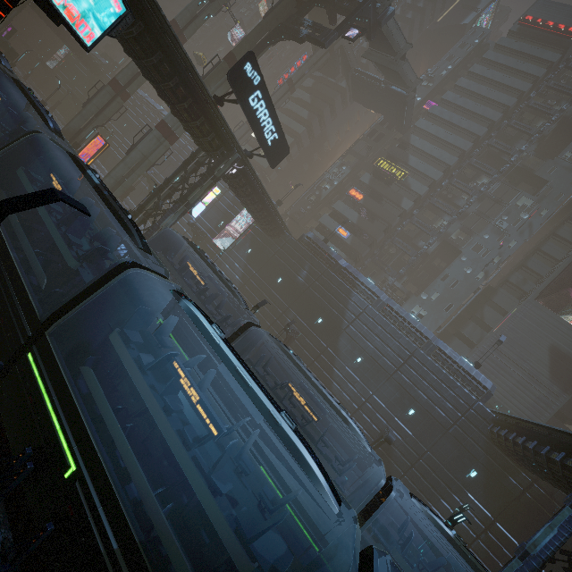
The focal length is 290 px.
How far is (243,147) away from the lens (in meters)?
55.8

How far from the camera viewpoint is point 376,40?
3306cm

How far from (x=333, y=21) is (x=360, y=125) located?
117 ft

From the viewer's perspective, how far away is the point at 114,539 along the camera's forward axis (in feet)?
17.3

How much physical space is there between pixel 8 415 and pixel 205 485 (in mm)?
5632

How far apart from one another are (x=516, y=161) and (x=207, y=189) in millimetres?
44829

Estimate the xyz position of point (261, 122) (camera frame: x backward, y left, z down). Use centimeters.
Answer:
(-1878, 161, -1071)

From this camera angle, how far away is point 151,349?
8273 millimetres

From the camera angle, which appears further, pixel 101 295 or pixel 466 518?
pixel 466 518

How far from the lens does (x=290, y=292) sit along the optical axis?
105ft

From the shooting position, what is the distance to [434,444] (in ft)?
79.6

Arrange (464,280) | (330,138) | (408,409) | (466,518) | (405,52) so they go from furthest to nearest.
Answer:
(330,138) > (464,280) > (405,52) > (408,409) > (466,518)

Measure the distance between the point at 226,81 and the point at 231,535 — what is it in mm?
33689

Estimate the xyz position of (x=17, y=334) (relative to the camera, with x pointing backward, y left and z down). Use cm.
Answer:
(-749, 703, 128)

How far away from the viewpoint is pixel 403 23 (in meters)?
53.5

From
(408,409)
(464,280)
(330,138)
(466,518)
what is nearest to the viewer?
(466,518)

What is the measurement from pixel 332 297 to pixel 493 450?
1831 cm

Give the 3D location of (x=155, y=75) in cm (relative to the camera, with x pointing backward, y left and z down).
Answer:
(-1558, 708, -1146)

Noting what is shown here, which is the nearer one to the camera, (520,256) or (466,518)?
(466,518)

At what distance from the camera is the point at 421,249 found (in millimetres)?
39500

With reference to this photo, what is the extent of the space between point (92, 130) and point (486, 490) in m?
49.3

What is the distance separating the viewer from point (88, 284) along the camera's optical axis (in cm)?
754

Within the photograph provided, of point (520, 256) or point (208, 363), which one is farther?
point (520, 256)
